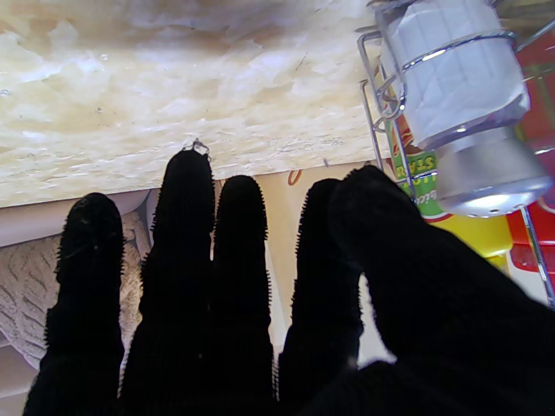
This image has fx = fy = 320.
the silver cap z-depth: 5.0 in
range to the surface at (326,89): 8.6 in
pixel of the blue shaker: can't see any blue shaker
